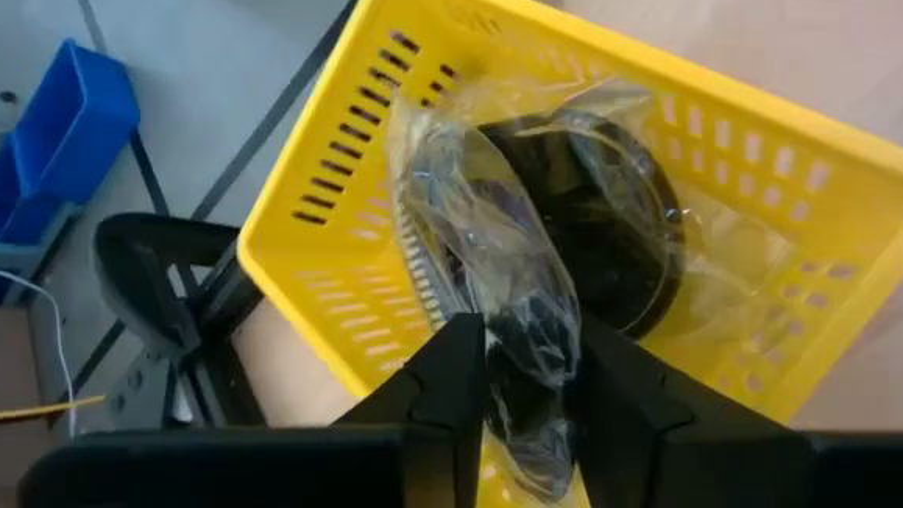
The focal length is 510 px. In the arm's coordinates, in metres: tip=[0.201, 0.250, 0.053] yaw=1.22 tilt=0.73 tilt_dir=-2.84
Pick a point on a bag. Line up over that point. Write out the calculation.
Bag: pixel (541, 313)
Spot straight below the gripper: (591, 326)
Gap right in the image ~ 0.013 m (as if seen from straight overhead; perspective puts the point's pixel left of the landing spot)
Gap up in the image ~ 0.000 m
Image right, in the arm's axes = (cos(yaw), sin(yaw)) = (cos(1.22), sin(1.22)) = (0.344, 0.939)
Image up, in the arm's axes = (-sin(yaw), cos(yaw)) = (-0.939, 0.344)
Move = gap right * image right + gap up * image up = 0.013 * (0.344, 0.939) + 0.000 * (-0.939, 0.344) = (0.004, 0.012) m
Goal = tip + move = (0.201, 0.250) + (0.004, 0.012) = (0.205, 0.262) m
Distance to move = sqrt(0.004**2 + 0.012**2) = 0.013 m
Lined up already (within 0.02 m)? 0.013 < 0.02, so yes
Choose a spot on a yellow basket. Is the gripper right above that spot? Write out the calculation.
Yellow basket: pixel (839, 181)
Spot straight below the gripper: (591, 326)
Gap right in the image ~ 0.063 m
Gap up in the image ~ 0.026 m
Image right, in the arm's axes = (cos(yaw), sin(yaw)) = (cos(1.22), sin(1.22)) = (0.344, 0.939)
Image up, in the arm's axes = (-sin(yaw), cos(yaw)) = (-0.939, 0.344)
Move = gap right * image right + gap up * image up = 0.063 * (0.344, 0.939) + 0.026 * (-0.939, 0.344) = (-0.003, 0.068) m
Goal = tip + move = (0.201, 0.250) + (-0.003, 0.068) = (0.198, 0.318) m
Distance to move = sqrt((-0.003)**2 + 0.068**2) = 0.068 m
Lined up (within 0.02 m)? 0.068 >= 0.02, so no
